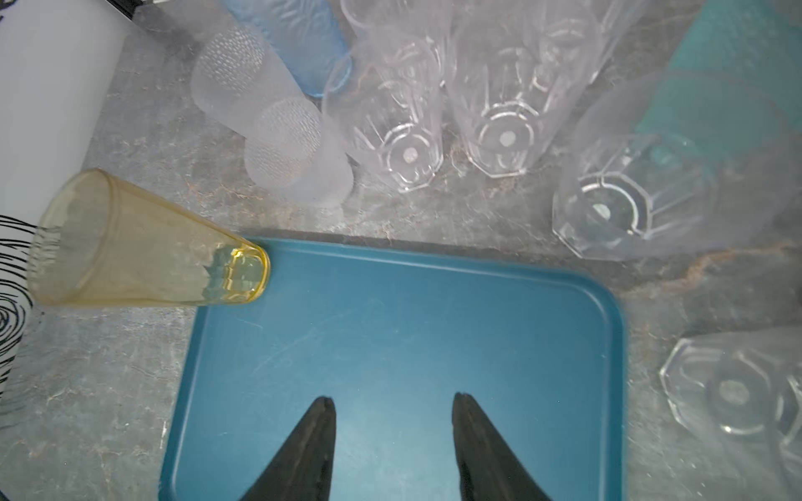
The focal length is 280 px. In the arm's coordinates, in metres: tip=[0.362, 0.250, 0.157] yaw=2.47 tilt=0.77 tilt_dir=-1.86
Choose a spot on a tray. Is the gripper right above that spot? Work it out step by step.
Tray: pixel (380, 329)
Going straight down, the gripper lands at: (448, 357)
Offset right in the image ~ -0.057 m
Offset up in the image ~ 0.020 m
Image right, in the arm's axes = (cos(yaw), sin(yaw)) = (cos(2.47), sin(2.47)) = (-0.783, 0.622)
Image up, in the arm's axes = (-sin(yaw), cos(yaw)) = (-0.622, -0.783)
Move = offset right * image right + offset up * image up = -0.057 * (-0.783, 0.622) + 0.020 * (-0.622, -0.783) = (0.032, -0.051) m
Goal = tip + move = (0.362, 0.250) + (0.032, -0.051) = (0.394, 0.199) m
Length of the move = sqrt(0.032**2 + (-0.051)**2) = 0.060 m
Lined up (within 0.02 m)? 0.060 >= 0.02, so no
